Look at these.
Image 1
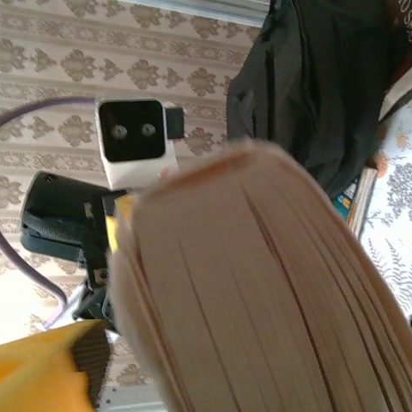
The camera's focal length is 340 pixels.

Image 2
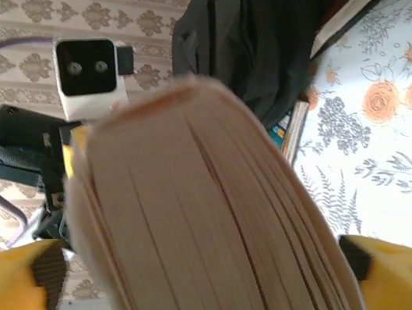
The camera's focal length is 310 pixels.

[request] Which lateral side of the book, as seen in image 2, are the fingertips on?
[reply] left
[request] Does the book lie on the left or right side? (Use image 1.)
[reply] right
